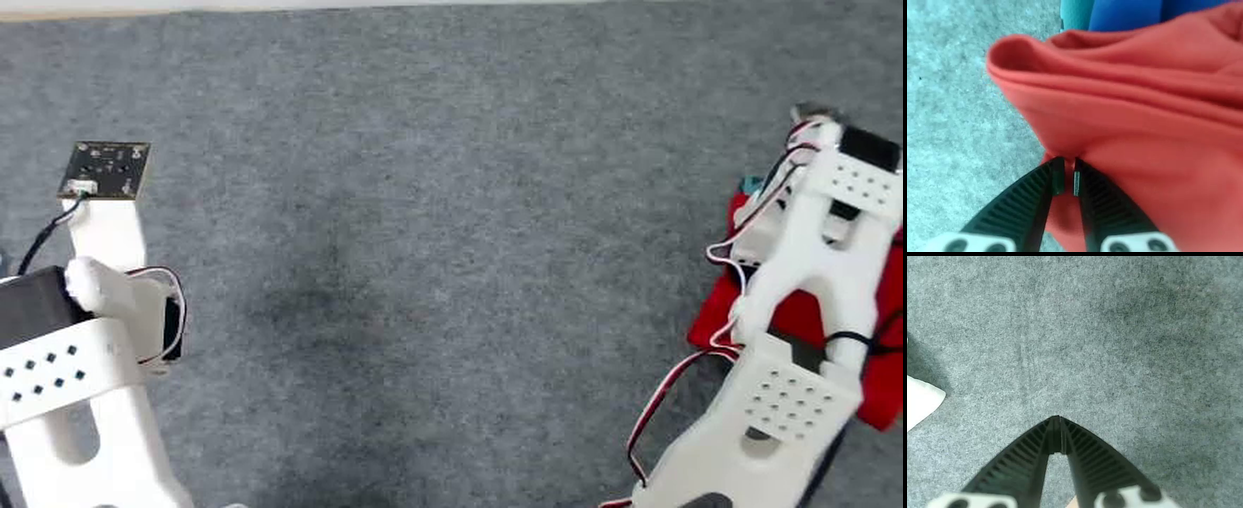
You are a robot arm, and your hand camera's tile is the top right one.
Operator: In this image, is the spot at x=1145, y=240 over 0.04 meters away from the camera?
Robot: Yes.
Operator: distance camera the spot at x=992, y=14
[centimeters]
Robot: Approx. 11.8 centimeters.
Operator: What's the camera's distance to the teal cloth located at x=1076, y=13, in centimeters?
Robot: Approx. 10.9 centimeters.
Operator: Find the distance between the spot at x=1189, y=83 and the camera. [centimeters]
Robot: Approx. 10.0 centimeters.
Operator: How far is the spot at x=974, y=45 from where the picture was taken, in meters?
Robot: Approx. 0.125 meters.
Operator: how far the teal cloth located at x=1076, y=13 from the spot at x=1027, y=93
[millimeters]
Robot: Approx. 43 millimeters.
